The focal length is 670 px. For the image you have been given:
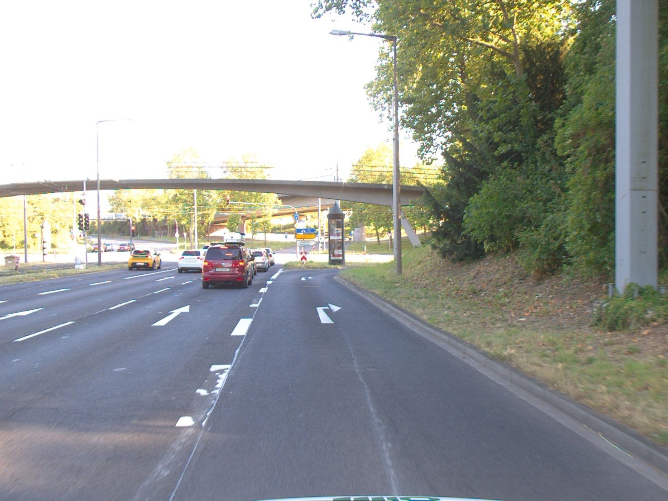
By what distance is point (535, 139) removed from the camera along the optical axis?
2044cm

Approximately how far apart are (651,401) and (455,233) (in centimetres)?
1850

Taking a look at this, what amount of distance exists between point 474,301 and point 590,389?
9682 mm

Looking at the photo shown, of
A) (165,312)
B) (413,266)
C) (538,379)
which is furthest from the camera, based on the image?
(413,266)

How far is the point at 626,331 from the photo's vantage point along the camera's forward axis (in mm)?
9350

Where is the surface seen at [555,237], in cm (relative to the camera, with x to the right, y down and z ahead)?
(523, -30, 1577)

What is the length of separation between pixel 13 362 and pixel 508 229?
1469 cm

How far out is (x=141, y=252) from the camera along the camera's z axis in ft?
153

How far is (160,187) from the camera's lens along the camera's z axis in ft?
178

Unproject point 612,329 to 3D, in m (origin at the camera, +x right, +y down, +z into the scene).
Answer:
(4.06, 1.10, 9.75)

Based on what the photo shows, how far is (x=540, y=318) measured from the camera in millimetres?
11828

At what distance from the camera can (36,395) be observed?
7.39 meters

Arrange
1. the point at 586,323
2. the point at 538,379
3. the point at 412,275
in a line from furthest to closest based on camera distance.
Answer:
the point at 412,275 > the point at 586,323 > the point at 538,379

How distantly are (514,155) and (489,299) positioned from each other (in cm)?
829

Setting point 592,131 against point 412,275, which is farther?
point 412,275

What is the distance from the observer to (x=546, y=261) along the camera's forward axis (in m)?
15.6

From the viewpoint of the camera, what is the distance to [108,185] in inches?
2172

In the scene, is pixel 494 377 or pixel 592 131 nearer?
pixel 494 377

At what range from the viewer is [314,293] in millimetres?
22730

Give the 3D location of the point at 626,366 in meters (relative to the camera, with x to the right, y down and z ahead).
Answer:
(3.18, 1.20, 7.25)

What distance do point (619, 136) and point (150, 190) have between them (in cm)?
4625

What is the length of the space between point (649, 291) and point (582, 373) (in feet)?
10.6

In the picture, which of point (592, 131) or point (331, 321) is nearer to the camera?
point (592, 131)
